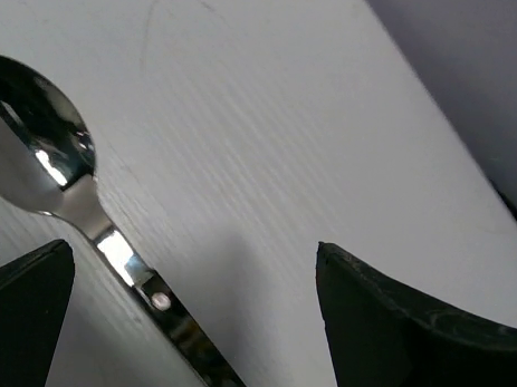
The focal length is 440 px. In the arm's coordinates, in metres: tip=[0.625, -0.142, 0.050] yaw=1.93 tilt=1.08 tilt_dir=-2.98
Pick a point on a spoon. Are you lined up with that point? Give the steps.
Spoon: at (24, 134)
Where the gripper would land if lowered vertically: (165, 255)
Gap right in the picture ≈ -0.056 m
Gap up in the picture ≈ 0.041 m
Picture right, in the arm's axes = (cos(yaw), sin(yaw)) = (cos(1.93), sin(1.93)) = (-0.352, 0.936)
Picture up, in the arm's axes = (-sin(yaw), cos(yaw)) = (-0.936, -0.352)
Move = gap right × picture right + gap up × picture up = -0.056 × (-0.352, 0.936) + 0.041 × (-0.936, -0.352) = (-0.019, -0.067) m
Target = tip + move = (0.625, -0.142) + (-0.019, -0.067) = (0.606, -0.209) m
Distance to move = √((-0.019)² + (-0.067)²) = 0.070 m
Lined up (within 0.02 m)? 0.070 ≥ 0.02, so no
